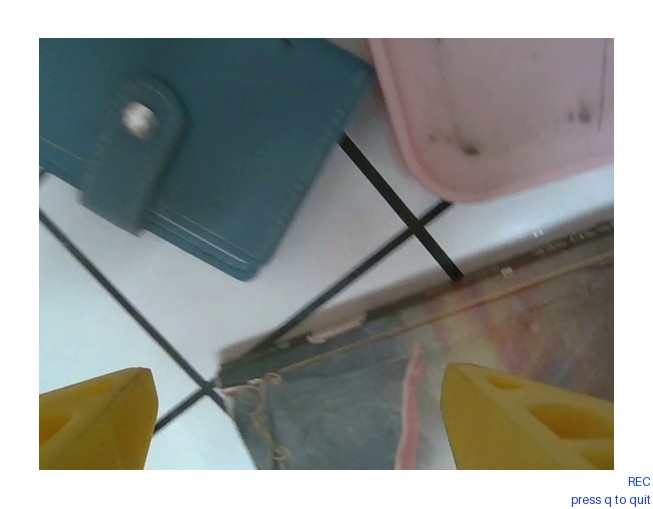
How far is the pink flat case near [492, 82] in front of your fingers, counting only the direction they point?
0.054 meters or so.
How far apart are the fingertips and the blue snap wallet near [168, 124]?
My estimate: 0.080 meters.
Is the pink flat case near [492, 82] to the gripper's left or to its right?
Right for the pink flat case near [492, 82].
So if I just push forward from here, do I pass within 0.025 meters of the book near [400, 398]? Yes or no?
No
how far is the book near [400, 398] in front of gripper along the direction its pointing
0.036 meters forward.
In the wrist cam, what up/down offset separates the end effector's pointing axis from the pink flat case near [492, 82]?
Move 0.061 meters up.
